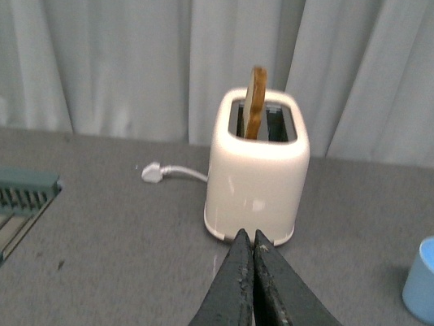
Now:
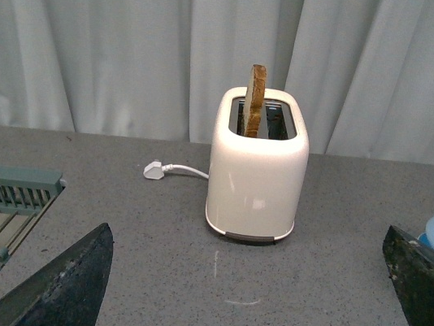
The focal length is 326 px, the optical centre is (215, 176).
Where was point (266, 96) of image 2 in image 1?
[266, 98]
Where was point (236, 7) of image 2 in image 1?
[237, 8]
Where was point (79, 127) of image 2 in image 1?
[77, 128]
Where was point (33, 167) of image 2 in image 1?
[30, 168]
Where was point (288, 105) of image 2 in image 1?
[289, 108]
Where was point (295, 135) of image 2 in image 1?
[295, 138]
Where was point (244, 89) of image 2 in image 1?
[244, 91]
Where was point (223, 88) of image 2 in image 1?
[223, 89]
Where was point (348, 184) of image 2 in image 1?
[349, 187]
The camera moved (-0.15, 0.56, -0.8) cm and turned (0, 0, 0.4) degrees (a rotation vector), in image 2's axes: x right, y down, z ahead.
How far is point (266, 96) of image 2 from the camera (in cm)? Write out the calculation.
Match in image 1: (266, 98)
Lens distortion: small
Corrected for the turn = (266, 98) rotated by (0, 0, -0.4) degrees = (265, 98)
Shift in y = 98 - 96 = 2 px, too small to triangulate
Depth ~ 52.8 cm
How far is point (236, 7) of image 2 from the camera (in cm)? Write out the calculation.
Match in image 1: (237, 8)
Lens distortion: small
Corrected for the turn = (237, 8) rotated by (0, 0, -0.4) degrees = (236, 8)
Shift in y = 8 - 7 = 1 px, too small to triangulate
Depth ~ 58.3 cm
